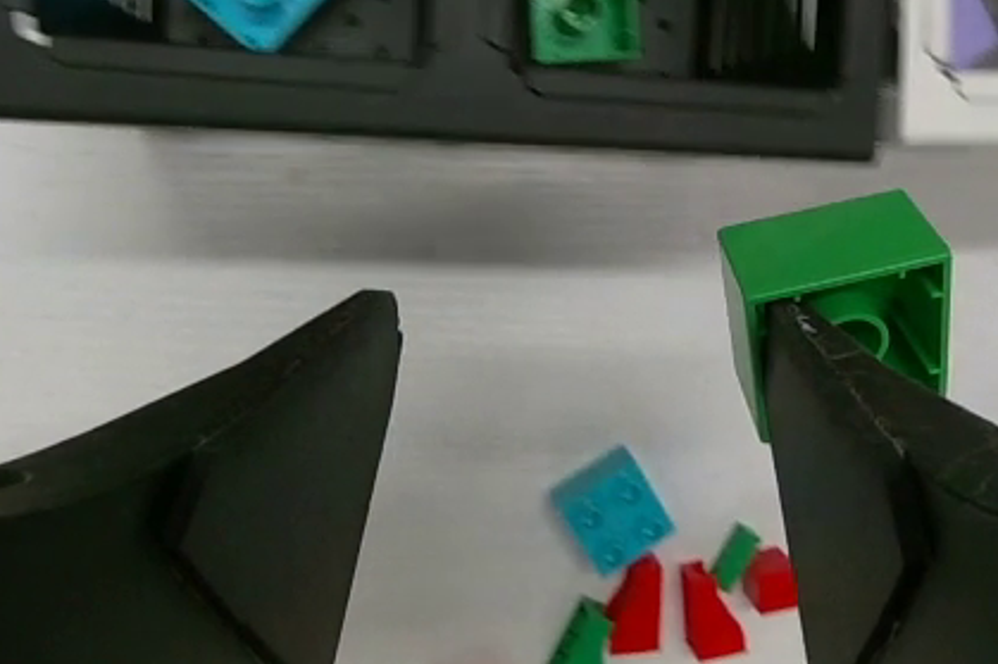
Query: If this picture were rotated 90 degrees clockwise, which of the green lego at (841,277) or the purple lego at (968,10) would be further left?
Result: the green lego
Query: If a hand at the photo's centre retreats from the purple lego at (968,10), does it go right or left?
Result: left
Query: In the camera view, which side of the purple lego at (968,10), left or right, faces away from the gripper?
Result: right
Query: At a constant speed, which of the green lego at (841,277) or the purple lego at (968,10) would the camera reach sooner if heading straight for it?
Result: the green lego
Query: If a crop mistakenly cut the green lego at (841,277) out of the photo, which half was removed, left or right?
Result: right
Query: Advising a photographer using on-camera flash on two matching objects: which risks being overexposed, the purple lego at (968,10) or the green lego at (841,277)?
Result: the green lego
